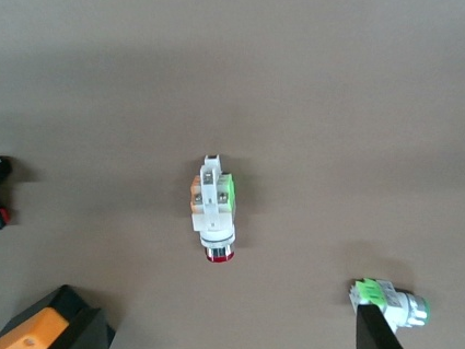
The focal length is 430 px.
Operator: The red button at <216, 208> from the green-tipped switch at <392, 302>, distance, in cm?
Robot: 17.0 cm or so.
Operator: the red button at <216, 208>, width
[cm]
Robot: Looks like 3.2 cm.
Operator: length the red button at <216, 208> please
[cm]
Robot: around 8.4 cm
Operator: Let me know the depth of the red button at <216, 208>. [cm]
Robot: It's roughly 31.7 cm from the lens.
